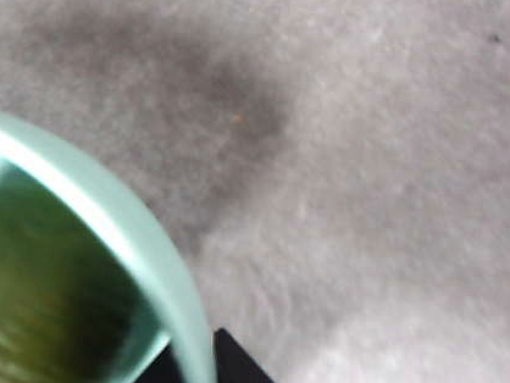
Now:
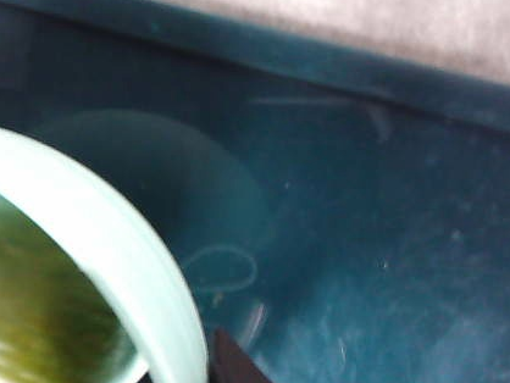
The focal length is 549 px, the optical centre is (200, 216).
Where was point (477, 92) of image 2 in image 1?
out of view
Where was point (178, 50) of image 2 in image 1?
out of view
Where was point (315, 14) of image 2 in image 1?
out of view
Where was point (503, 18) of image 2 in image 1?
out of view
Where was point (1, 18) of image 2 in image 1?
out of view
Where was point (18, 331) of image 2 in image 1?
moved
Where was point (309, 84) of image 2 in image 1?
out of view
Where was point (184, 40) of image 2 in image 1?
out of view
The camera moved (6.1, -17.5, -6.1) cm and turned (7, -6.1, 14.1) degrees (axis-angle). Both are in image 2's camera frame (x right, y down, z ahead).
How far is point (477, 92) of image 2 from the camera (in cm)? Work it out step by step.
In image 1: out of view, so can't triangulate
Depth ≈ 12.7 cm
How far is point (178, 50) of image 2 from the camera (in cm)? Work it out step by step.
In image 1: out of view, so can't triangulate
Depth ≈ 14.1 cm
